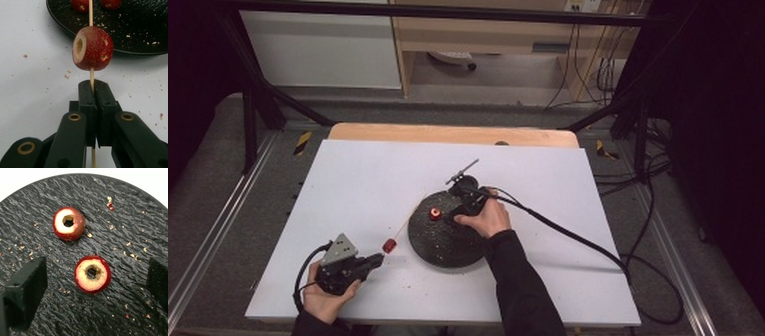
checking depth order, pixel column 58, row 10 or pixel column 85, row 115 nearer the camera?
pixel column 85, row 115

camera to the cored red fruit located at column 92, row 49 distance pls
Give it in m. Digits only.
0.081

How far from the camera would you say pixel column 23, row 35 is? Give it in m. Digits only.
0.189

Which is the closer of the two, pixel column 109, row 154 or pixel column 19, row 93?
pixel column 109, row 154

Please report the distance between the lens and pixel column 13, row 107. Give it in m. Digits only.
0.134

Checking: how far is pixel column 23, row 35 from the cored red fruit located at column 92, row 49? Give it in m. Digits only.
0.143

